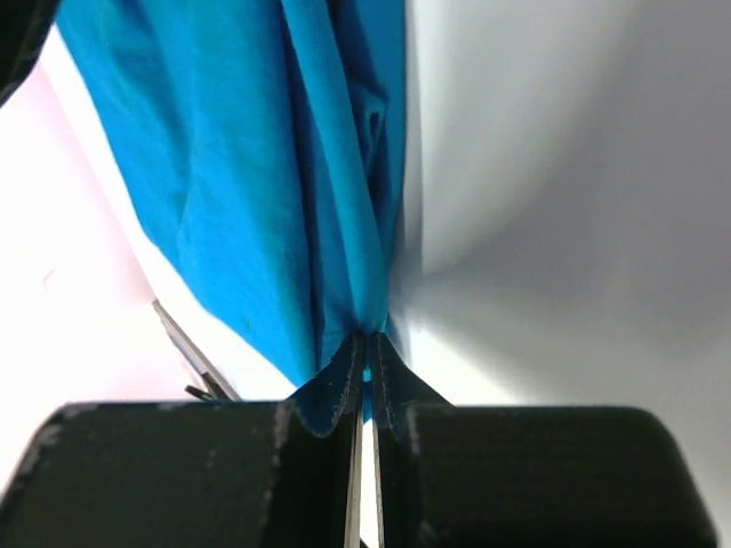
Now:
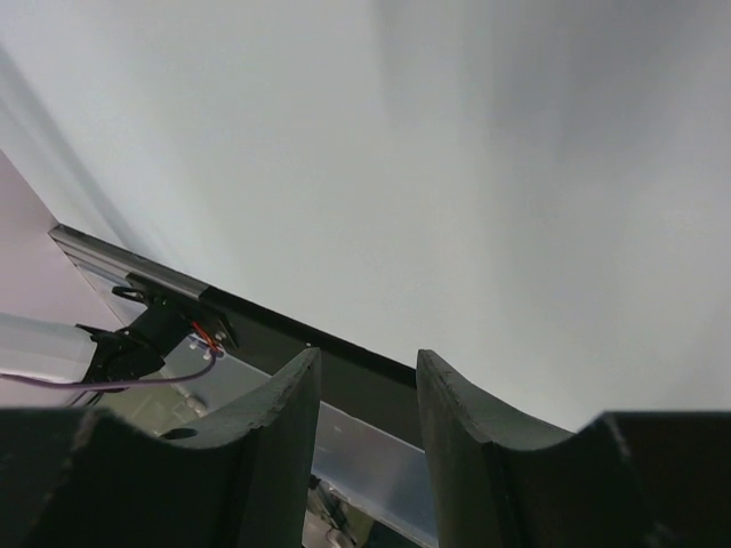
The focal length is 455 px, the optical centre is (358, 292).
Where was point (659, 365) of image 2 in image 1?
out of view
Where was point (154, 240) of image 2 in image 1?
[228, 376]
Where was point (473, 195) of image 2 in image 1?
out of view
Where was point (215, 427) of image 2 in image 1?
on the gripper
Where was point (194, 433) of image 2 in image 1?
on the gripper
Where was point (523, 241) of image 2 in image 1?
out of view
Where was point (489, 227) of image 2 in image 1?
out of view
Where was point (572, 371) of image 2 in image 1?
out of view
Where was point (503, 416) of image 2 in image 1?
on the gripper
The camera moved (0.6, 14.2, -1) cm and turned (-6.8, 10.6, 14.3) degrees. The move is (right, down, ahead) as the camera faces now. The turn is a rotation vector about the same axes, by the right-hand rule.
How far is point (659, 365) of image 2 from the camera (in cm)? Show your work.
Same point in image 1: out of view, so can't triangulate
Depth by eye ≈ 26.1 cm
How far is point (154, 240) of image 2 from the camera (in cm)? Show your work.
Same point in image 1: (228, 376)
Lens distortion: small
Corrected for the turn = (228, 376) rotated by (6.8, -10.6, -14.3) degrees = (155, 367)
Disparity in y = 367 - 240 = 127 px
Pixels from centre = 367 - 292 = 75 px
Depth = (focal length · move down - pixels from centre · move ahead) / disparity = (455 · 14.2 - 75 · (-1)) / 127 = (6461 - (-75)) / 127 = 6536 / 127 = 51.5 cm
